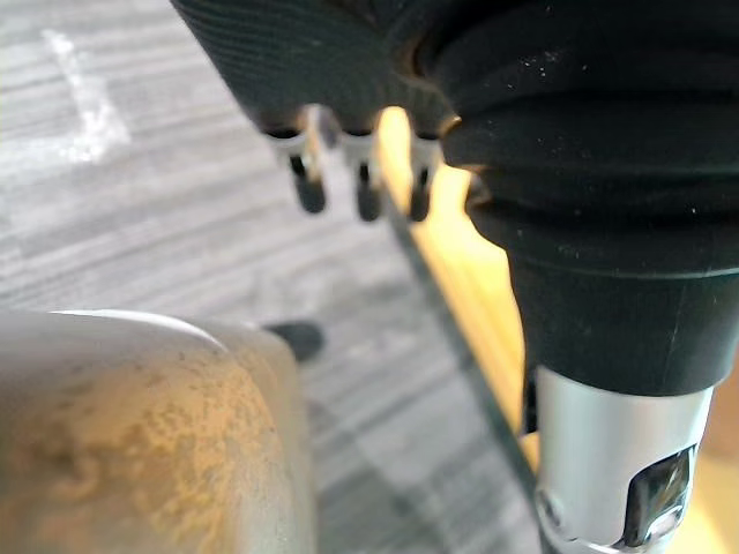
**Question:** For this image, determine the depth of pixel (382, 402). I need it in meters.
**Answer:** about 0.502 m

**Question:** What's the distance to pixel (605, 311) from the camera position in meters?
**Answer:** about 0.053 m

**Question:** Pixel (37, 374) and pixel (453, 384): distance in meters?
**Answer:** about 0.501 m

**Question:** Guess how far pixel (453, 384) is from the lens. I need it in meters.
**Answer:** about 0.535 m

